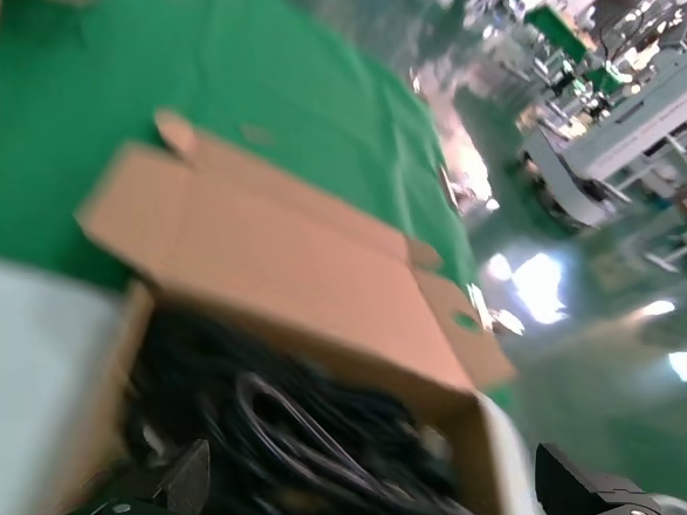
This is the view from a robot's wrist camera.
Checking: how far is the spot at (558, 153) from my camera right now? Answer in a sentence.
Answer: The spot at (558, 153) appears at a camera distance of 3.27 m.
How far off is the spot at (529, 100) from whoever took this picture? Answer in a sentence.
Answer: The spot at (529, 100) has a depth from the camera of 5.22 m.
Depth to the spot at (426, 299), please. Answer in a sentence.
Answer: The spot at (426, 299) is at a depth of 0.41 m.
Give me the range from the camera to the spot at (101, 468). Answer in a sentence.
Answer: The z-distance from the camera to the spot at (101, 468) is 0.22 m.
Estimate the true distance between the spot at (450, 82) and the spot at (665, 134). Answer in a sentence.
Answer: The 3D distance between the spot at (450, 82) and the spot at (665, 134) comes to 1.75 m.
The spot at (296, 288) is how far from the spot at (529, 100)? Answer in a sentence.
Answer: A string stretched from the spot at (529, 100) to the spot at (296, 288) would measure 5.67 m.
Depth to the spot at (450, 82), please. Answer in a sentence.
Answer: In this image, the depth of the spot at (450, 82) is roughly 3.98 m.
